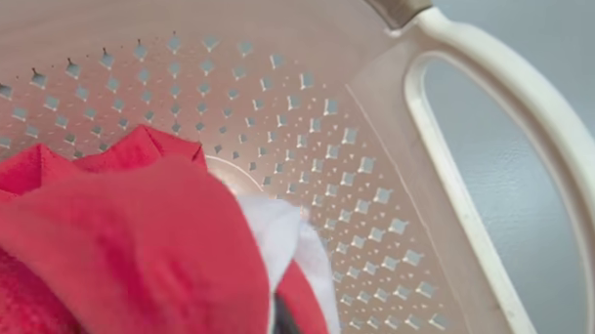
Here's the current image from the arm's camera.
**If I'm looking through this camera, how far away is the point at [408, 88] (cm)? Return JSON.**
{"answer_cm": 12.4}

**Estimate depth: the point at [555, 72]. I need it in cm. Return JSON.**
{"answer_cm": 35.4}

**Is the point at [535, 40] located more distant from the camera compared to the point at [168, 42]? Return JSON.**
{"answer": true}

**Say whether the point at [462, 323] sits closer to the lens than the point at [575, 100] does. Return JSON.**
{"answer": true}

**What's the camera's distance to the point at [588, 219] (cm)? Return JSON.**
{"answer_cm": 9.4}

**What's the distance between the point at [408, 88] and the point at [575, 100] (cm)? Return JSON.**
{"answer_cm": 27.4}

